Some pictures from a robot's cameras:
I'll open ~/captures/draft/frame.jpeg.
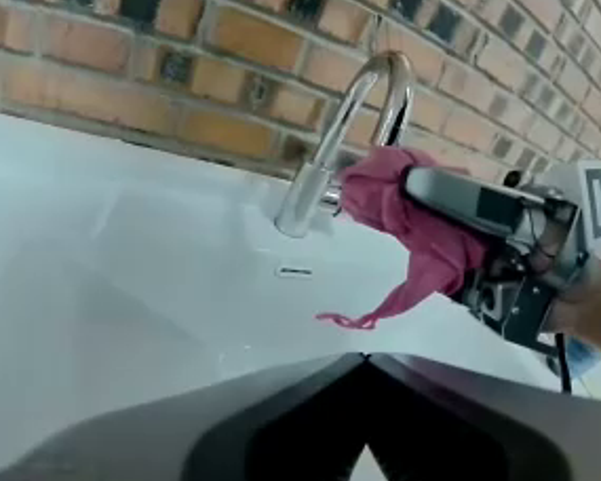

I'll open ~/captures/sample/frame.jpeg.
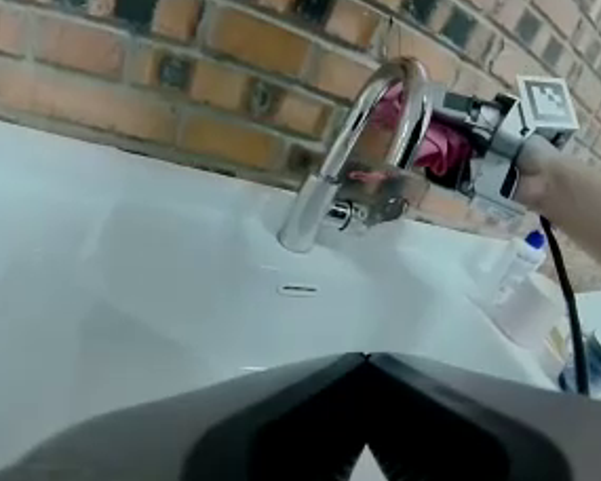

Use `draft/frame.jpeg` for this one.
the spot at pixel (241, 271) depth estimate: 14.9 in
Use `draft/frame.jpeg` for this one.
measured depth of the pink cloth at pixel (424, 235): 8.0 in
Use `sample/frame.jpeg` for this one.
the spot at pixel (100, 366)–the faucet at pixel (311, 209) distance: 10.4 in
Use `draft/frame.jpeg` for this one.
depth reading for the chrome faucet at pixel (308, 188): 15.3 in
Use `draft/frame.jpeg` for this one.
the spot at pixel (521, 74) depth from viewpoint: 15.9 in
